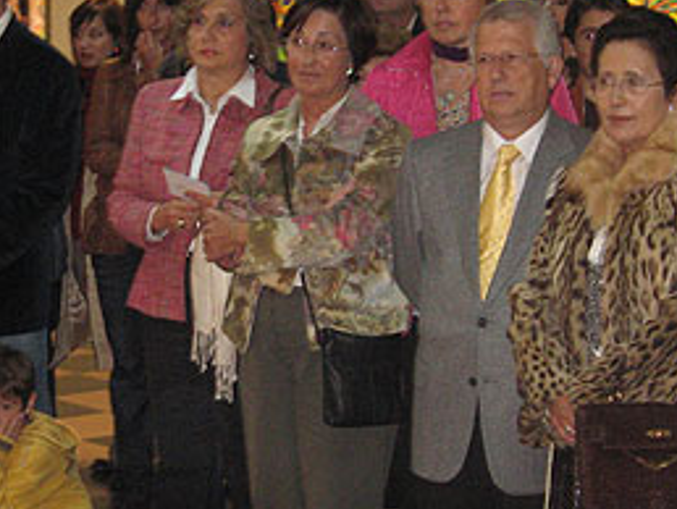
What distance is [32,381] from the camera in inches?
186

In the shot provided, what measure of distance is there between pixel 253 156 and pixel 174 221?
275 millimetres

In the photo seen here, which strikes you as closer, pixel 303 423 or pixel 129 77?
pixel 303 423

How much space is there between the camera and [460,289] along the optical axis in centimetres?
357

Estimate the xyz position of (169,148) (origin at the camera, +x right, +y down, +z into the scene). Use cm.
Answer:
(-44, -28, 437)

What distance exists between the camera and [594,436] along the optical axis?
10.3 ft

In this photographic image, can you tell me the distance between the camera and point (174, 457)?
4.38 m

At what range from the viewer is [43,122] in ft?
15.3

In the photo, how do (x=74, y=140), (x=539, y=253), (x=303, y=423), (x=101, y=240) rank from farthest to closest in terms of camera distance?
1. (x=101, y=240)
2. (x=74, y=140)
3. (x=303, y=423)
4. (x=539, y=253)

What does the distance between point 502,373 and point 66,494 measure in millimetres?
1718

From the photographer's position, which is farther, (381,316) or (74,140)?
(74,140)

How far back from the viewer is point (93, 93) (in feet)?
19.8

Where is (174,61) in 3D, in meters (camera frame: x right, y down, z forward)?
(-0.52, -0.62, 5.37)

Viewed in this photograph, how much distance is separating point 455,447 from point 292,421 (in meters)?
0.59

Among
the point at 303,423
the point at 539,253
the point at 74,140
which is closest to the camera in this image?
the point at 539,253

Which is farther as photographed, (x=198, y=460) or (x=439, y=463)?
(x=198, y=460)

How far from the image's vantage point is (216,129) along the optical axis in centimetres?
434

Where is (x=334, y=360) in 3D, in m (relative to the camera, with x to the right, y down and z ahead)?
(-0.01, 0.24, 3.81)

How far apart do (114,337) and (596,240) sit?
2.85 metres

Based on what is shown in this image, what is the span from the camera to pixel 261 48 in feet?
14.4

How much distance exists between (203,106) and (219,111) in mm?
53

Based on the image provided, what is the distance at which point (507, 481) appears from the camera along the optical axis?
3.55 m

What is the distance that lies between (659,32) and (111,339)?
299 cm
